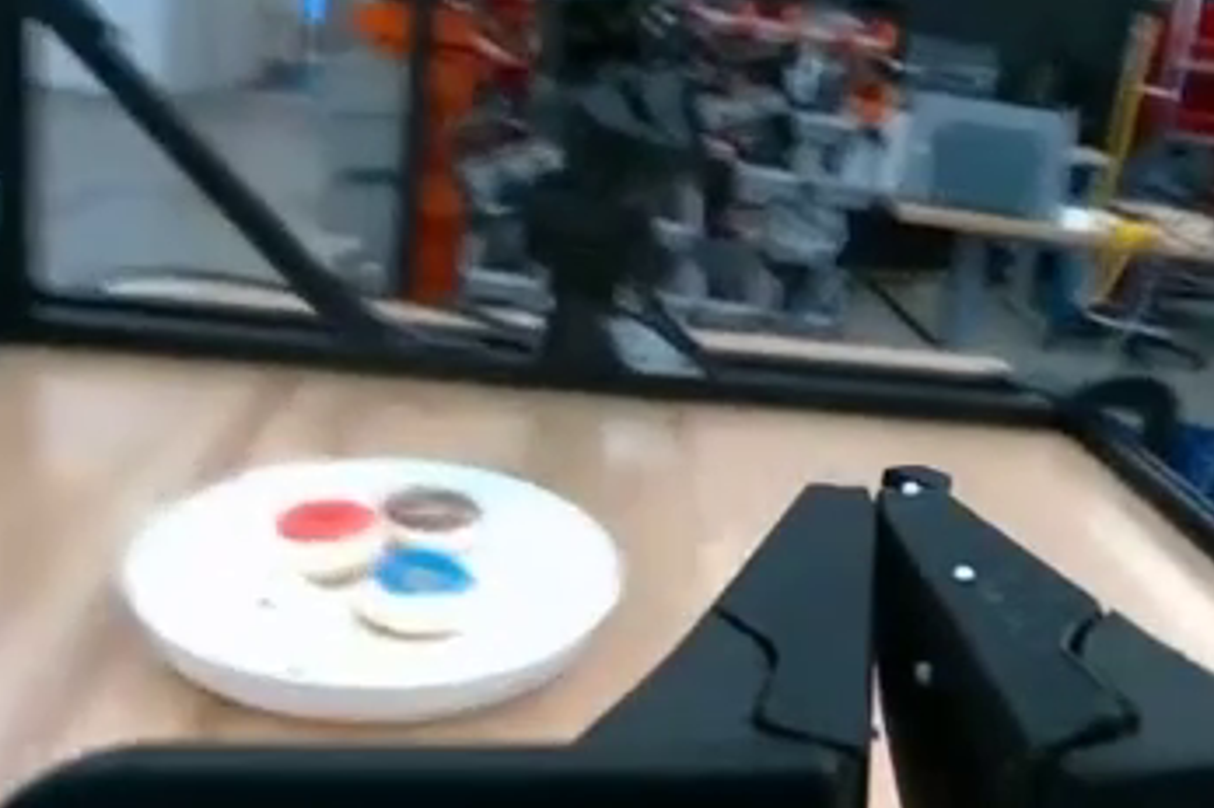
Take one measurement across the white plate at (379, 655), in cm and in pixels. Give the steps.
True size ≈ 19.3 cm
Opposite edges: (120, 591), (620, 591)
Apparent size = 620 - 120 = 500 px
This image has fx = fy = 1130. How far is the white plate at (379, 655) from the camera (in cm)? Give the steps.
Distance = focal length × true size / apparent size = 1130 × 19.3 / 500 = 43.6 cm
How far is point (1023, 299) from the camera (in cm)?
370.2
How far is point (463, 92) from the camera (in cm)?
256.8
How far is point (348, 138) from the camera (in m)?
2.716
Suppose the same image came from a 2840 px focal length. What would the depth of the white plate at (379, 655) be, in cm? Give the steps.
Distance = focal length × true size / apparent size = 2840 × 19.3 / 500 = 109.6 cm
